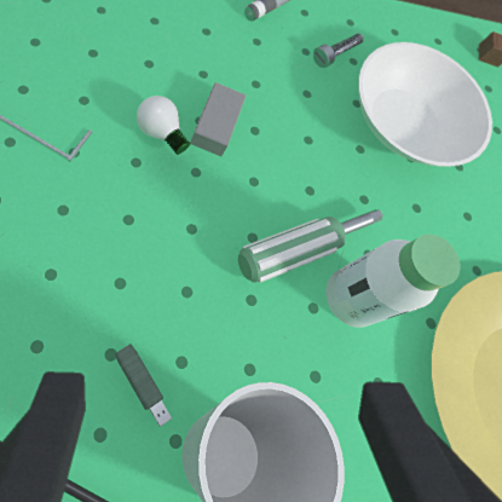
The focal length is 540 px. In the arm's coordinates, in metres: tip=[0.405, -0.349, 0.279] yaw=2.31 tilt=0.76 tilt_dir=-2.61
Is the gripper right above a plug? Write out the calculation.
Plug: at (142, 384)
Spot straight below the gripper: (123, 417)
Gap right in the image ~ 0.008 m
Gap up in the image ~ 0.018 m
Image right, in the arm's axes = (cos(yaw), sin(yaw)) = (cos(2.31), sin(2.31)) = (-0.674, 0.739)
Image up, in the arm's axes = (-sin(yaw), cos(yaw)) = (-0.739, -0.674)
Move = gap right * image right + gap up * image up = 0.008 * (-0.674, 0.739) + 0.018 * (-0.739, -0.674) = (-0.019, -0.006) m
Target = tip + move = (0.405, -0.349) + (-0.019, -0.006) = (0.386, -0.355) m
Distance to move = sqrt((-0.019)**2 + (-0.006)**2) = 0.01992 m
Lined up (within 0.02 m)? 0.01992 < 0.02, so yes
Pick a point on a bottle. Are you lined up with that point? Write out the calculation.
Bottle: at (392, 280)
Spot straight below the gripper: (123, 417)
Gap right in the image ~ 0.144 m
Gap up in the image ~ 0.077 m
Image right, in the arm's axes = (cos(yaw), sin(yaw)) = (cos(2.31), sin(2.31)) = (-0.674, 0.739)
Image up, in the arm's axes = (-sin(yaw), cos(yaw)) = (-0.739, -0.674)
Move = gap right * image right + gap up * image up = 0.144 * (-0.674, 0.739) + 0.077 * (-0.739, -0.674) = (-0.154, 0.055) m
Target = tip + move = (0.405, -0.349) + (-0.154, 0.055) = (0.251, -0.294) m
Distance to move = sqrt((-0.154)**2 + 0.055**2) = 0.164 m
Lined up (within 0.02 m)? 0.164 >= 0.02, so no
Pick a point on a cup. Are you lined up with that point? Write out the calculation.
Cup: at (264, 450)
Spot straight below the gripper: (123, 417)
Gap right in the image ~ 0.084 m
Gap up in the image ~ -0.016 m
Image right, in the arm's axes = (cos(yaw), sin(yaw)) = (cos(2.31), sin(2.31)) = (-0.674, 0.739)
Image up, in the arm's axes = (-sin(yaw), cos(yaw)) = (-0.739, -0.674)
Move = gap right * image right + gap up * image up = 0.084 * (-0.674, 0.739) + (-0.016) * (-0.739, -0.674) = (-0.045, 0.073) m
Target = tip + move = (0.405, -0.349) + (-0.045, 0.073) = (0.360, -0.276) m
Distance to move = sqrt((-0.045)**2 + 0.073**2) = 0.086 m
Lined up (within 0.02 m)? 0.086 >= 0.02, so no
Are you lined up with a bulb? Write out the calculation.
Bulb: at (162, 122)
Spot straight below the gripper: (123, 417)
Gap right in the image ~ 0.011 m
Gap up in the image ~ 0.193 m
Image right, in the arm's axes = (cos(yaw), sin(yaw)) = (cos(2.31), sin(2.31)) = (-0.674, 0.739)
Image up, in the arm's axes = (-sin(yaw), cos(yaw)) = (-0.739, -0.674)
Move = gap right * image right + gap up * image up = 0.011 * (-0.674, 0.739) + 0.193 * (-0.739, -0.674) = (-0.150, -0.122) m
Target = tip + move = (0.405, -0.349) + (-0.150, -0.122) = (0.255, -0.471) m
Distance to move = sqrt((-0.150)**2 + (-0.122)**2) = 0.193 m
Lined up (within 0.02 m)? 0.193 >= 0.02, so no
